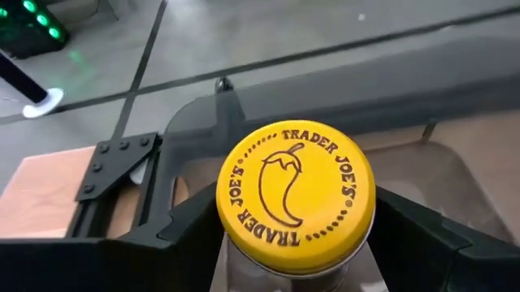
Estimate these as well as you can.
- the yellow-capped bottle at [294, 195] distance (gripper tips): 0.037 meters
